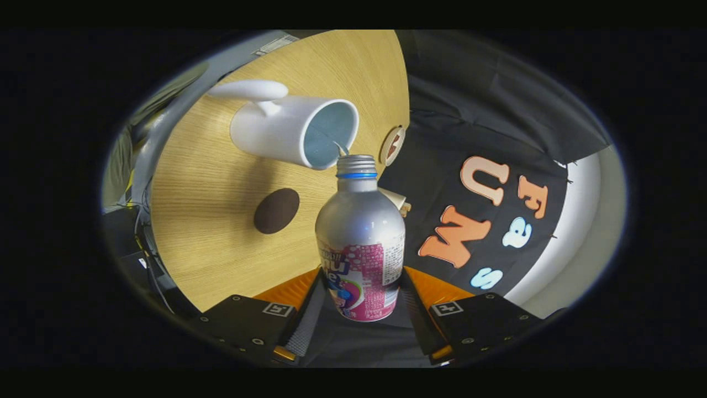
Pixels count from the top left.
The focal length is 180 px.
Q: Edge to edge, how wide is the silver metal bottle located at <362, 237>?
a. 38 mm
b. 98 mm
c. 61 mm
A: c
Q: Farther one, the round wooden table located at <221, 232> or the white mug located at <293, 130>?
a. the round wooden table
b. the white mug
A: a
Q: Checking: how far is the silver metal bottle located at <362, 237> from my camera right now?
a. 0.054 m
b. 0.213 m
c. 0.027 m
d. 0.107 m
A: d
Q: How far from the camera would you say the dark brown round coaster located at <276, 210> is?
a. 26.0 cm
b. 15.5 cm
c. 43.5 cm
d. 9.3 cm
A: a
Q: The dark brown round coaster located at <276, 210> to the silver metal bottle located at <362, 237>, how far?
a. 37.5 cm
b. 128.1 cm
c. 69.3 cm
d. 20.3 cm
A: d
